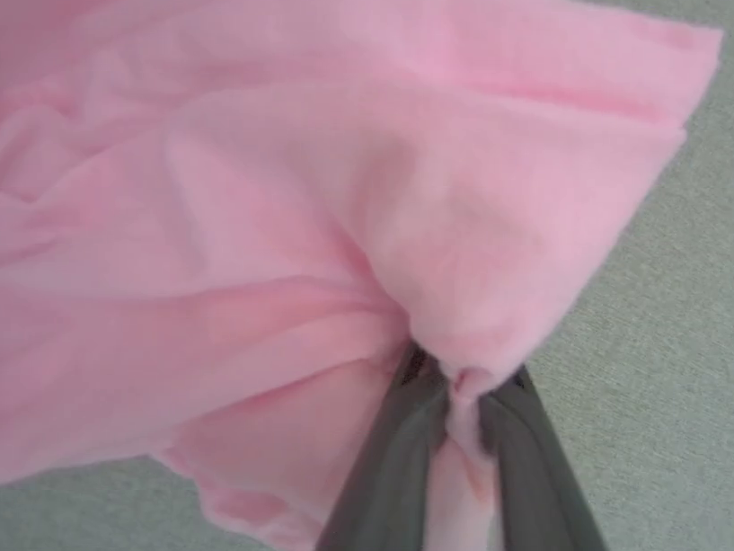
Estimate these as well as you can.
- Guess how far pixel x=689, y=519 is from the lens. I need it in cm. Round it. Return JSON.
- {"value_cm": 17}
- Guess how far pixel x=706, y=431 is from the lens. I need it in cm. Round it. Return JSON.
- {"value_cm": 17}
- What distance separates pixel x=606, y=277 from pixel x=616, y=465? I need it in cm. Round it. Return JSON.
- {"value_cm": 8}
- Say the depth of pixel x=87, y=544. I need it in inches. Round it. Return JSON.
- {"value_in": 6}
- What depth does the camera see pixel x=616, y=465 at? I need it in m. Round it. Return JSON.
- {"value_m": 0.16}
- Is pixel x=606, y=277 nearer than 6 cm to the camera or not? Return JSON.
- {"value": false}
